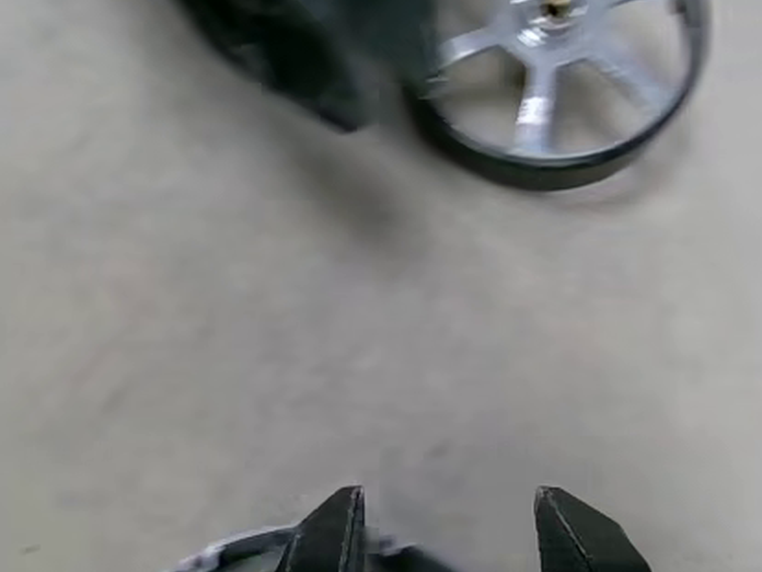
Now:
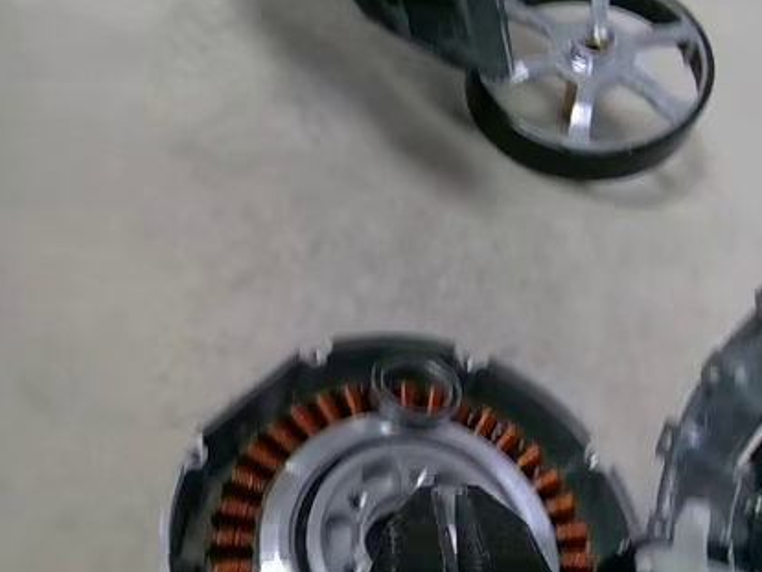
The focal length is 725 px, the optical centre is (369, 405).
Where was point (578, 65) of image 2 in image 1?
[533, 37]
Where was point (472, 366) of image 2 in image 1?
[387, 551]
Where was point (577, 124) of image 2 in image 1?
[530, 122]
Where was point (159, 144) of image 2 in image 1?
[1, 208]
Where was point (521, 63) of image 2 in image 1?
[456, 42]
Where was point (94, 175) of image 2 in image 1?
out of view
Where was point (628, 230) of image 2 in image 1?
[591, 251]
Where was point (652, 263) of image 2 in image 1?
[618, 295]
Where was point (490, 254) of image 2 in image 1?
[422, 312]
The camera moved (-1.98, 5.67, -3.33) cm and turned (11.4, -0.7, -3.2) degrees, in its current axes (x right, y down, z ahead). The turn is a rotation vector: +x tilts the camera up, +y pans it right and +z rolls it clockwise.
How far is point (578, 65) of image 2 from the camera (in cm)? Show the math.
Match in image 1: (533, 37)
Lens distortion: small
With the camera's turn undone = (533, 37) rotated by (-11.4, 0.7, 3.2) degrees = (545, 212)
Parallax in y = 212 - 65 = 147 px
Pixels from centre = 212 - 405 = -193 px
Depth = (focal length * move down - pixels from centre * move ahead) / parallax = (725 * 5.67 - (-193) * (-3.33)) / 147 = (4110.75 - 642.69) / 147 = 3468.06 / 147 = 23.6 cm
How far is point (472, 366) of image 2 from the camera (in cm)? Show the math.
Match in image 1: (387, 551)
Lens distortion: small
With the camera's turn undone = (387, 551) rotated by (-11.4, 0.7, 3.2) degrees = (384, 711)
Parallax in y = 711 - 366 = 345 px
Pixels from centre = 711 - 405 = 306 px
Depth = (focal length * move down - pixels from centre * move ahead) / parallax = (725 * 5.67 - 306 * (-3.33)) / 345 = (4110.75 - (-1018.98)) / 345 = 5129.73 / 345 = 14.9 cm
